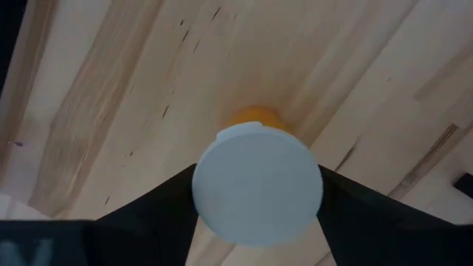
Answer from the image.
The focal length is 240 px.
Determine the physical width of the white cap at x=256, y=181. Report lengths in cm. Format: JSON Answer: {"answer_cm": 4.3}
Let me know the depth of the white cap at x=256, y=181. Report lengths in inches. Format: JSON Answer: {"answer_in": 3.1}
